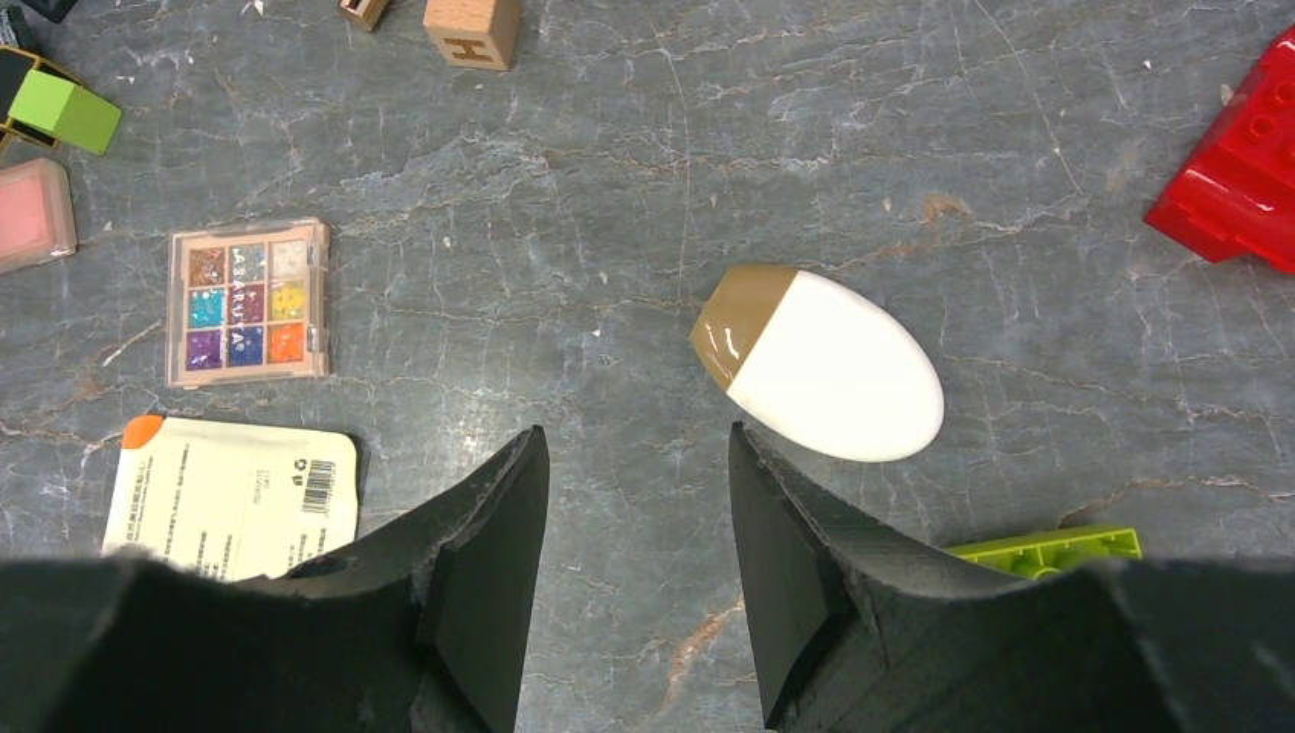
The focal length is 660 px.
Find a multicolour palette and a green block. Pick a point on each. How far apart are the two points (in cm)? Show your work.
Multicolour palette: pixel (245, 316), depth ≈ 29.1 cm
Green block: pixel (55, 106), depth ≈ 29.4 cm
Difference across the image ≈ 12.9 cm
Depth difference = 29.4 − 29.1 = 0.3 cm
Straight-line distance = √(difference across the image² + depth difference²) = √(12.9² + 0.3²) = 12.9 cm
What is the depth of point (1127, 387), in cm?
25.8
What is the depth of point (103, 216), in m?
0.31
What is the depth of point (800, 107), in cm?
28.5
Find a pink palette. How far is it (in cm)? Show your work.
Position in the image: (38, 228)
Opposite edges: (38, 159), (38, 263)
Size in pixels = 263 − 159 = 104 px
Physical size ≈ 4.8 cm
Depth = focal length × physical size ÷ size in pixels = 660 × 4.8 ÷ 104 = 30.5 cm
